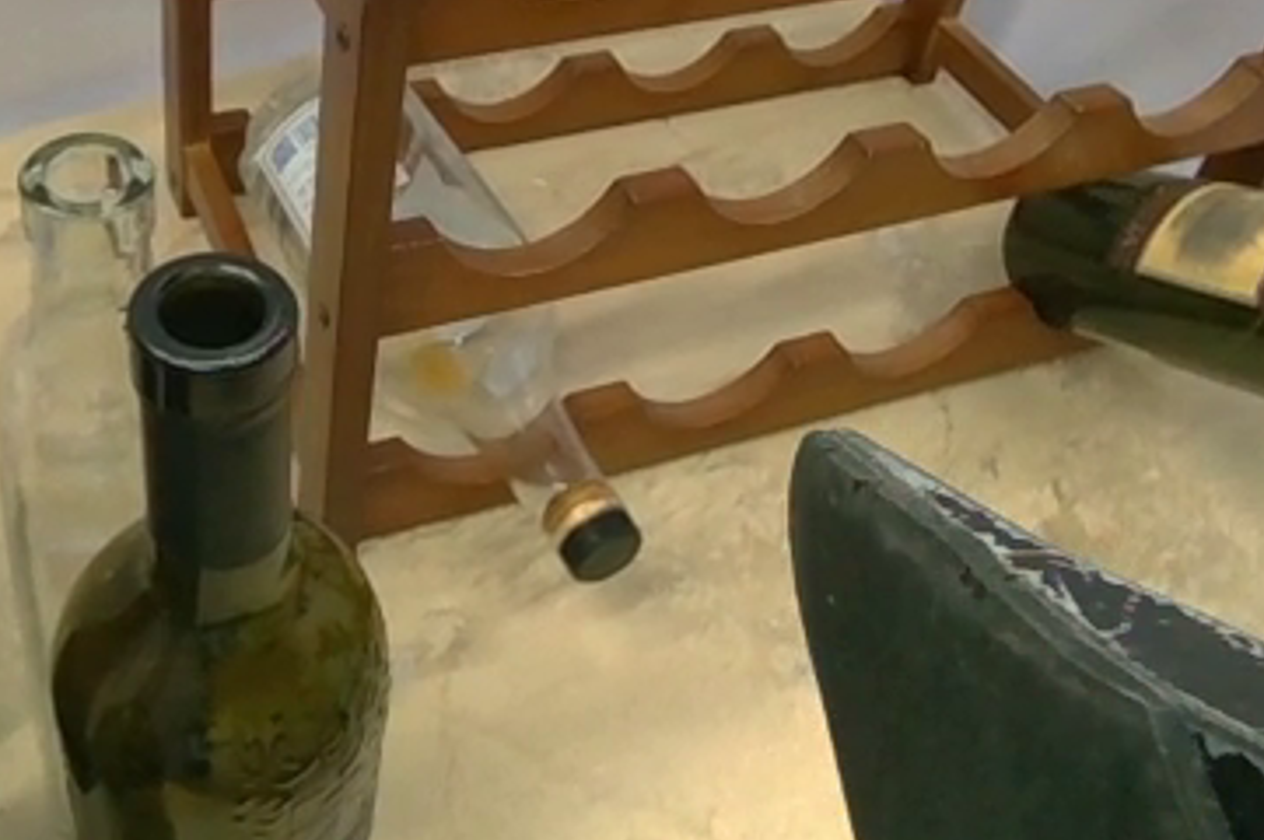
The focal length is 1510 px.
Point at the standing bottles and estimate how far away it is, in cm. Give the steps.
Location: (222, 708)
Endpoints: (54, 645), (383, 645)
Size in pixels = 383 - 54 = 329 px
Physical size ≈ 7.0 cm
Distance from the camera = focal length × physical size / size in pixels = 1510 × 7.0 / 329 = 32.1 cm
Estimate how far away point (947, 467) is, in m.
0.630
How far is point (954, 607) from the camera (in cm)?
10.3
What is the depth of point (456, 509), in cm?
58.5
